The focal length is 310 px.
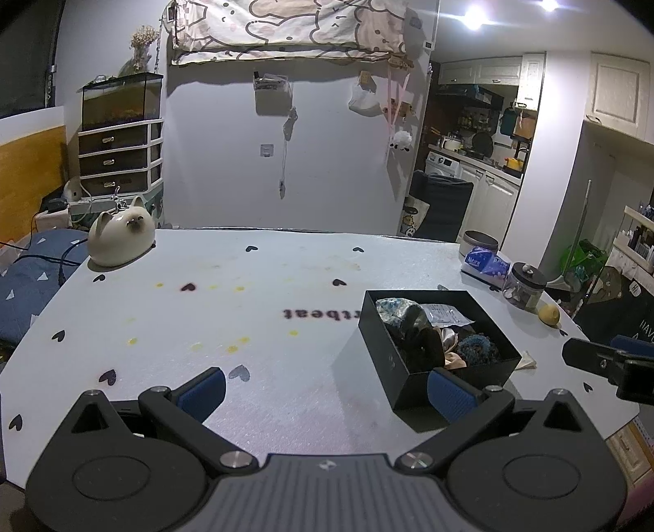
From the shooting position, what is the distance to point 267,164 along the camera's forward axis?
51.51 inches

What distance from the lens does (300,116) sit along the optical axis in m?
1.220

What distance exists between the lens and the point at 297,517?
39 millimetres

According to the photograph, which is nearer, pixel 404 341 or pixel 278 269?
pixel 404 341

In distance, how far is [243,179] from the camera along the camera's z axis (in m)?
1.321

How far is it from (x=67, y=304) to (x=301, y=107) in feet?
3.752

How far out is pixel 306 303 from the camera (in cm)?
54.5

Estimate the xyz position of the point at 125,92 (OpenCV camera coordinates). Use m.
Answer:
(-0.771, -0.700, 0.856)

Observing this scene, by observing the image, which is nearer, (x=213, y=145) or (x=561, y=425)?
(x=561, y=425)

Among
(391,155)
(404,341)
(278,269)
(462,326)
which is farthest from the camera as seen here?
(391,155)

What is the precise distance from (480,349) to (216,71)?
1343 millimetres

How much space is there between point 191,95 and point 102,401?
138.5cm

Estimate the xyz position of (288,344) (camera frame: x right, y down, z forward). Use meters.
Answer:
(-0.058, 0.117, 0.446)

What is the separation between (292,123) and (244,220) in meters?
0.502

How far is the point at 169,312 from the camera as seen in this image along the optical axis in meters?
0.469

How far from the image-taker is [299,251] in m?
0.722

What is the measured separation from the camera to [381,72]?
1.142 metres

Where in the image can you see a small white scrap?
[524, 360]
